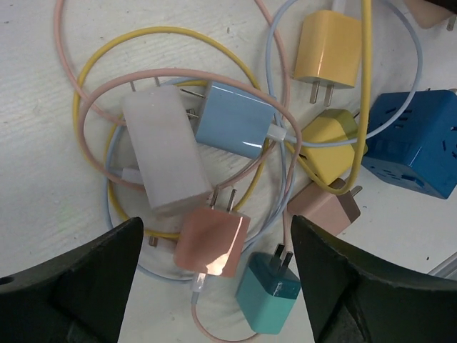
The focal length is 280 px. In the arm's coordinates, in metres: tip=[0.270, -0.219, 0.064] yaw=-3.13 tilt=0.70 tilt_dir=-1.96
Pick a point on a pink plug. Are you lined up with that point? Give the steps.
Pink plug: at (212, 243)
Going straight down, the gripper lands at: (205, 203)
Error right in the image ≈ 0.004 m
Error up in the image ≈ -0.026 m
Image right, in the arm's axes = (cos(yaw), sin(yaw)) = (cos(-3.13), sin(-3.13)) = (-1.000, -0.012)
Image up, in the arm's axes = (-sin(yaw), cos(yaw)) = (0.012, -1.000)
Move = error right × image right + error up × image up = 0.004 × (-1.000, -0.012) + (-0.026) × (0.012, -1.000) = (-0.004, 0.026) m
New position = tip + move = (0.270, -0.219) + (-0.004, 0.026) = (0.266, -0.193) m
Length of the move = √((-0.004)² + 0.026²) = 0.026 m
Lined up (within 0.02 m)? 0.026 ≥ 0.02, so no
